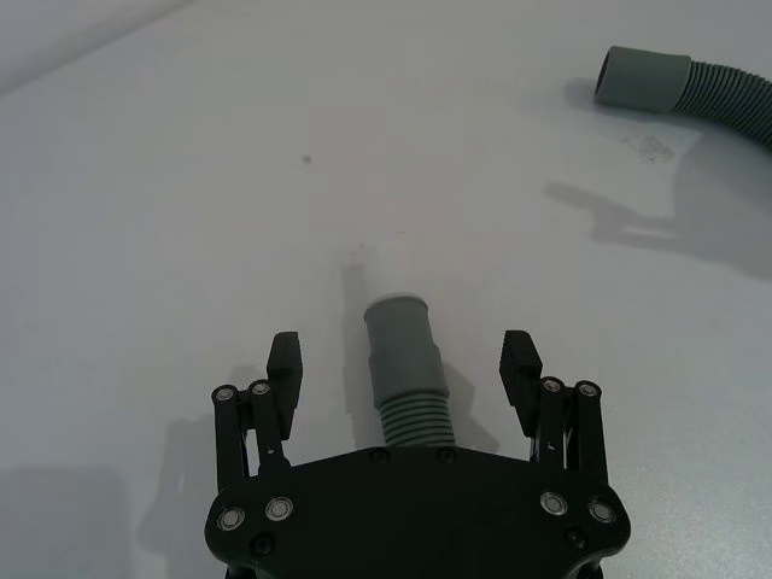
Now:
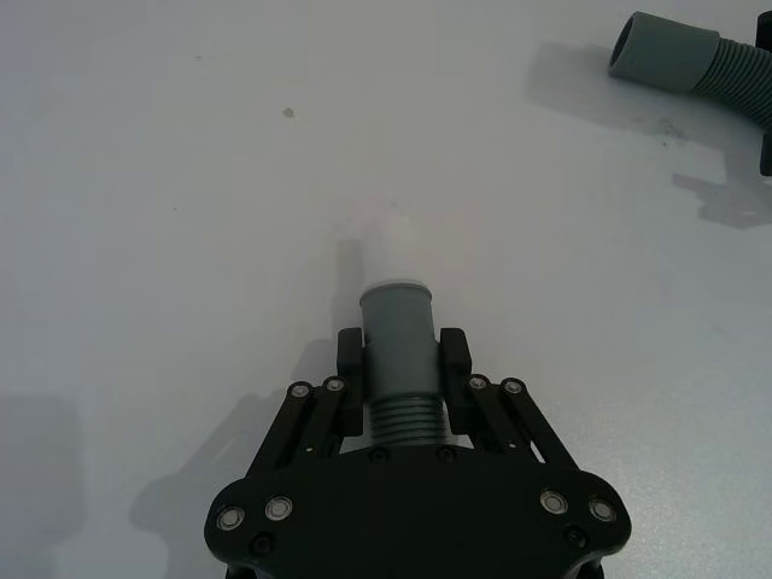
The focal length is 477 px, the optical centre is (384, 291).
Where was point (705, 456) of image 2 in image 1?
[705, 451]
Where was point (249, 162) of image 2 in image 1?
[265, 203]
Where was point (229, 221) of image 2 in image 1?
[248, 254]
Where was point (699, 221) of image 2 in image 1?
[688, 228]
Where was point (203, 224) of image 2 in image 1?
[225, 259]
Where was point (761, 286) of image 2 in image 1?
[756, 286]
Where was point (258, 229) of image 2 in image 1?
[273, 260]
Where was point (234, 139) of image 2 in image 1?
[252, 184]
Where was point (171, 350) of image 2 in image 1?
[197, 368]
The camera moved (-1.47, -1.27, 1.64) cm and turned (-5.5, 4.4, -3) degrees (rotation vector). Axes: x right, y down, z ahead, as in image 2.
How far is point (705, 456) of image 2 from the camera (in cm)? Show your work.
Same point in image 1: (705, 451)
Lens distortion: small
With the camera's turn undone = (705, 451) rotated by (5.5, -4.4, 3) degrees = (640, 410)
Disparity in x = 640 - 705 = -65 px
Pixels from centre = 640 - 384 = 256 px
Depth = (focal length × move right - pixels from centre × move ahead) / disparity = (477 × (-1.47) - 256 × 1.64) / (-65) = (-701.19 - 419.84) / (-65) = -1121.03 / (-65) = 17.2 cm
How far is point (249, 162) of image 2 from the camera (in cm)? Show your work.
Same point in image 1: (265, 203)
Lens distortion: small
With the camera's turn undone = (265, 203) rotated by (5.5, -4.4, 3) degrees = (228, 145)
Disparity in x = 228 - 249 = -21 px
Pixels from centre = 228 - 384 = -156 px
Depth = (focal length × move right - pixels from centre × move ahead) / disparity = (477 × (-1.47) - (-156) × 1.64) / (-21) = (-701.19 - (-255.84)) / (-21) = -445.35 / (-21) = 21.2 cm
